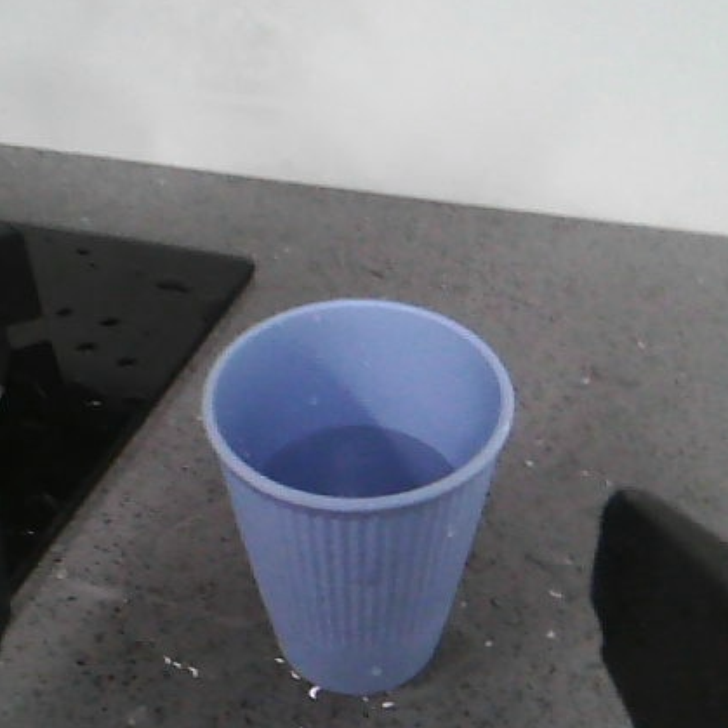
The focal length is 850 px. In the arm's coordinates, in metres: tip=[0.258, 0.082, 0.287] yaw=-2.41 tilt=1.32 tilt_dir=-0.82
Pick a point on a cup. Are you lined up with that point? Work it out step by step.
Cup: at (358, 416)
Where the gripper would land, going straight down: below the picture
Offset right in the picture ≈ 0.011 m
Offset up in the picture ≈ 0.132 m
Picture right, in the arm's axes = (cos(yaw), sin(yaw)) = (cos(-2.41), sin(-2.41)) = (-0.744, -0.668)
Picture up, in the arm's axes = (-sin(yaw), cos(yaw)) = (0.668, -0.744)
Move = offset right * picture right + offset up * picture up = 0.011 * (-0.744, -0.668) + 0.132 * (0.668, -0.744) = (0.080, -0.106) m
New position = tip + move = (0.258, 0.082) + (0.080, -0.106) = (0.338, -0.024) m
Length of the move = sqrt(0.080^2 + (-0.106)^2) = 0.133 m
Lined up (within 0.02 m)? 0.133 >= 0.02, so no
